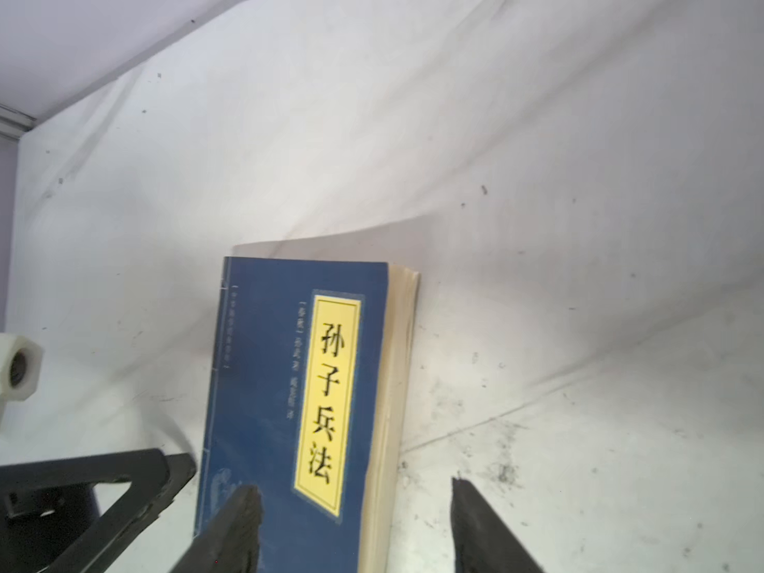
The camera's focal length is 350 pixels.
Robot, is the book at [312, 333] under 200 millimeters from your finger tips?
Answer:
yep
